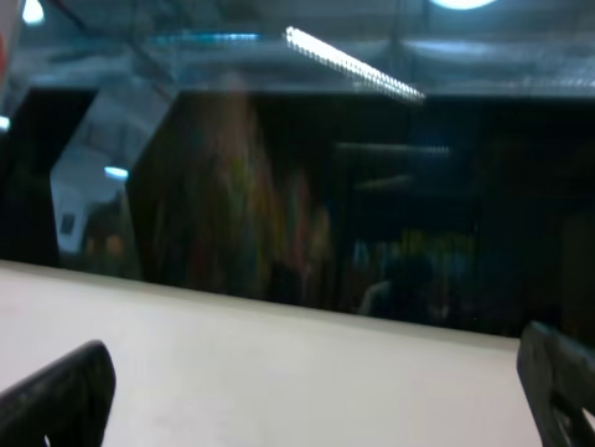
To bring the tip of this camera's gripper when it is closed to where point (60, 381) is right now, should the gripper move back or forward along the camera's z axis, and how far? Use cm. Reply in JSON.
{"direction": "back", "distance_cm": 1.9}

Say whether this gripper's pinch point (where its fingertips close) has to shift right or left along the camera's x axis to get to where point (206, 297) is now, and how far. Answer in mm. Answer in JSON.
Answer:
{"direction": "left", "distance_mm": 174}

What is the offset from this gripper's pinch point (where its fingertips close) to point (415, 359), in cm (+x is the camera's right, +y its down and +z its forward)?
(18.8, 18.3, 54.4)

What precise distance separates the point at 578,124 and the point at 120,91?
917mm

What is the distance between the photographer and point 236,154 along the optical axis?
2.692 ft

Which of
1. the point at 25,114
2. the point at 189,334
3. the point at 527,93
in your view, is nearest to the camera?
the point at 527,93

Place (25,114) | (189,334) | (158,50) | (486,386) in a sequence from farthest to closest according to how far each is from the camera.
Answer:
(25,114) → (158,50) → (189,334) → (486,386)

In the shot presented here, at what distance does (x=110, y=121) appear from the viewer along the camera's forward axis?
92.0cm

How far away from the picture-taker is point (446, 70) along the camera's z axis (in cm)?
70.6

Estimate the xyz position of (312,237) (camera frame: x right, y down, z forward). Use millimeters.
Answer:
(30, 27, 754)

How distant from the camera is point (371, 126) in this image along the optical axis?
748mm

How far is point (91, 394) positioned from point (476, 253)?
68.1 centimetres

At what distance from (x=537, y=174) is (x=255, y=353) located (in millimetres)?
566

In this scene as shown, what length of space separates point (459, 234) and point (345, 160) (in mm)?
242

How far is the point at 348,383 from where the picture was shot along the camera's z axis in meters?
0.660

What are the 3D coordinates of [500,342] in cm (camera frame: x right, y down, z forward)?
(32.0, 18.7, 62.7)

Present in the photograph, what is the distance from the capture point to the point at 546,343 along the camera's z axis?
0.274 ft

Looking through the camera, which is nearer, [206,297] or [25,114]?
[206,297]

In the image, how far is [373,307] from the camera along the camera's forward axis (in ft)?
2.319

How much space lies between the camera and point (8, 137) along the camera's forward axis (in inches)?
39.46

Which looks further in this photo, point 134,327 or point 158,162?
point 158,162

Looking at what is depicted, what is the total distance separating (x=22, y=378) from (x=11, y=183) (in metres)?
0.461

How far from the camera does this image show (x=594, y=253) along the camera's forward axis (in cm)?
62.2

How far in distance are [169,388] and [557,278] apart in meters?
0.694

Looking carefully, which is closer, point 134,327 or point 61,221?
point 134,327

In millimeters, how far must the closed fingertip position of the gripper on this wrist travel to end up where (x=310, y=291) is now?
653

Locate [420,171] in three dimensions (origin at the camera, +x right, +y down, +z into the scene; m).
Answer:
(0.221, -0.092, 0.713)
